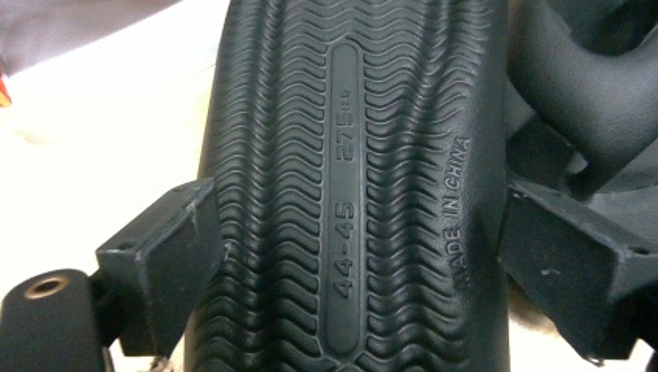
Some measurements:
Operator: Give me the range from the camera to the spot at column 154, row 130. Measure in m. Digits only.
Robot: 0.188
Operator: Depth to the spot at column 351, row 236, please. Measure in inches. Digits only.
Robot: 4.2
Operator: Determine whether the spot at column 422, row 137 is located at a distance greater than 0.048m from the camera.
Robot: yes
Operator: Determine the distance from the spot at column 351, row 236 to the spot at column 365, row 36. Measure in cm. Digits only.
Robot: 8.0
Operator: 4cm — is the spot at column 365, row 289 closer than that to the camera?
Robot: no
